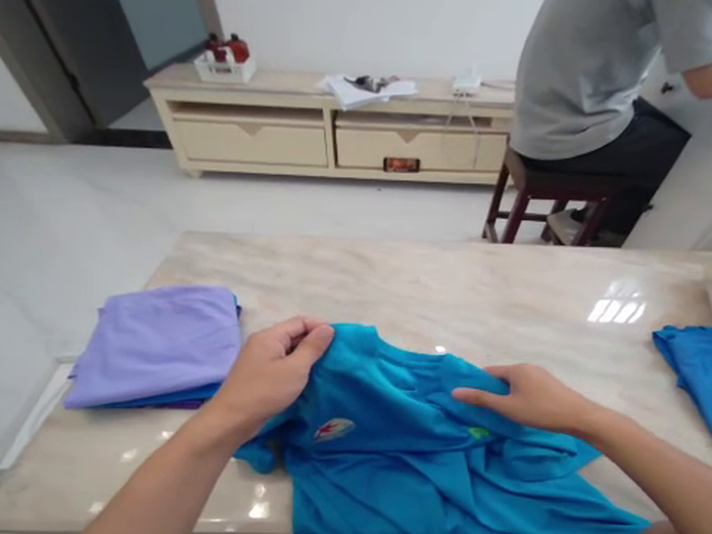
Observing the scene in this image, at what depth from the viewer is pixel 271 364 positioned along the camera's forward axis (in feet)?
1.134

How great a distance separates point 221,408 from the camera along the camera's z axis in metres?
0.313

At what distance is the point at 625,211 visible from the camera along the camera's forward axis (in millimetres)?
1398

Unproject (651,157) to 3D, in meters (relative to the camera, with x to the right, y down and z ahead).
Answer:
(0.762, -0.367, 1.247)

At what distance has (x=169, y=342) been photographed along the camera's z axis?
2.041ft

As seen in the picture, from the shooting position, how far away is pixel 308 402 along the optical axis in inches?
15.79

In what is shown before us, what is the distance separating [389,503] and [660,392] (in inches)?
16.63

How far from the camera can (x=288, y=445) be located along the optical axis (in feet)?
1.568

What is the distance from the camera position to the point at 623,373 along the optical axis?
59.4 centimetres

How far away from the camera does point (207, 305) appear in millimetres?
668

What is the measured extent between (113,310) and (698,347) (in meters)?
0.838

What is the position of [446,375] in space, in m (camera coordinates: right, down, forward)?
(0.100, 0.161, 0.491)

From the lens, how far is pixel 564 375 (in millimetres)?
603

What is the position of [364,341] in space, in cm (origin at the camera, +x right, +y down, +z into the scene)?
(0.7, 8.7, 40.1)

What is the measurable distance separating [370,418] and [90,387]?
0.348 meters

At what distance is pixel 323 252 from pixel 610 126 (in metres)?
0.801
